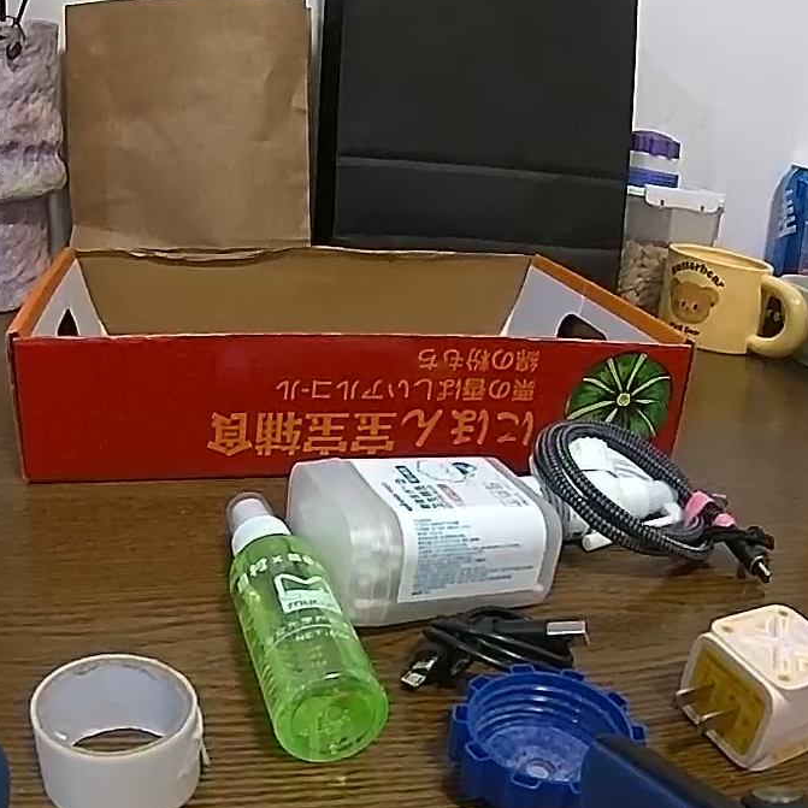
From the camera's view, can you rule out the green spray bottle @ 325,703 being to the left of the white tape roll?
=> yes
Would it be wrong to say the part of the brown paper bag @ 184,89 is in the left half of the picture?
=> no
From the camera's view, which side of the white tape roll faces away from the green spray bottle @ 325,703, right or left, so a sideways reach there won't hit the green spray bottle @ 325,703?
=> left
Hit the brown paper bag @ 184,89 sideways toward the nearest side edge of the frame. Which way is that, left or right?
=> left
